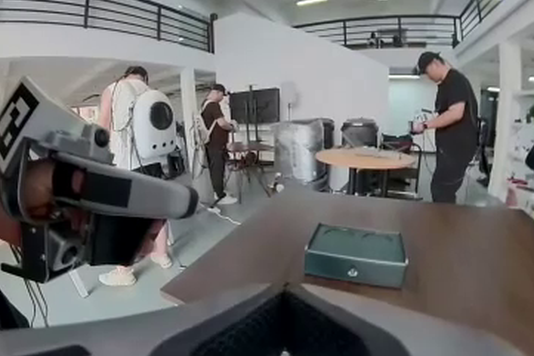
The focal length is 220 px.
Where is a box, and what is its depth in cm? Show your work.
Pixel: (355, 256)
Opposite edges: (307, 249), (407, 261)
Apparent size = √((407 - 307)² + (261 - 249)²) = 101 px
Real size ≈ 23.8 cm
Distance from the camera = focal length · real size / apparent size = 220 · 23.8 / 101 = 51.8 cm
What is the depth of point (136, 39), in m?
3.14
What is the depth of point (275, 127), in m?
3.19
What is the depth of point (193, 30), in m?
4.71
